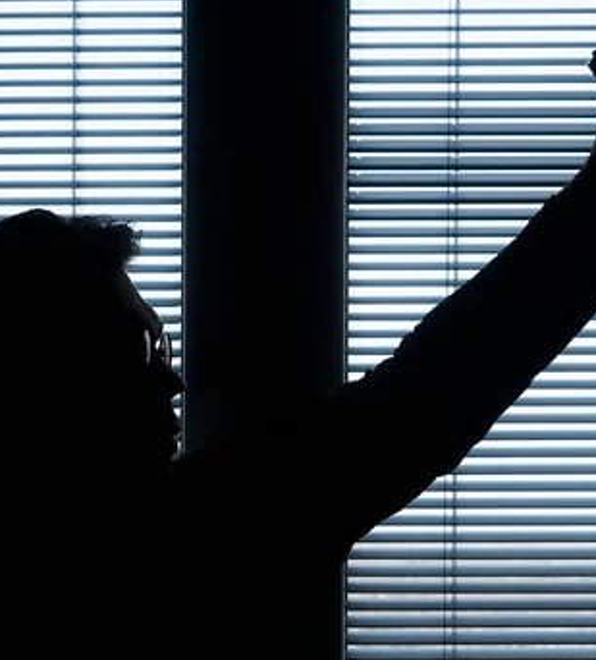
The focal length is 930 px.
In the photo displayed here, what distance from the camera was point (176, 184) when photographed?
1.34 metres

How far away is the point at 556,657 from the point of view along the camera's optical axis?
4.10ft

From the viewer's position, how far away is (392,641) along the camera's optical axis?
1252 mm

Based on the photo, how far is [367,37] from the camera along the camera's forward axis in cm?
137

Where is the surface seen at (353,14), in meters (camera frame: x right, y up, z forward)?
(0.08, 0.44, 1.37)

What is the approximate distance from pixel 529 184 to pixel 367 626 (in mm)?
657

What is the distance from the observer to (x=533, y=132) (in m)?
1.34

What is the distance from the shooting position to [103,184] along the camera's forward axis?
1330mm

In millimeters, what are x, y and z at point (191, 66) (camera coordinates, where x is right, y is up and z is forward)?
(-152, 372, 1361)

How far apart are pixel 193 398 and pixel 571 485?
543mm

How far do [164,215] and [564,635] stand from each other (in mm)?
813

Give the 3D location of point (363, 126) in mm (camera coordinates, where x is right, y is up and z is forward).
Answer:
(92, 286, 1357)

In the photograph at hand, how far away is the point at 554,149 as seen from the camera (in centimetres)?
134

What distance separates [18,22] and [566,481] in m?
1.02

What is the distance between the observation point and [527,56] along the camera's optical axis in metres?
1.37

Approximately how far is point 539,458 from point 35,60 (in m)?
0.92

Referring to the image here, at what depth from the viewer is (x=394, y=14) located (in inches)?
53.9

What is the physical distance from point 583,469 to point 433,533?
23 centimetres
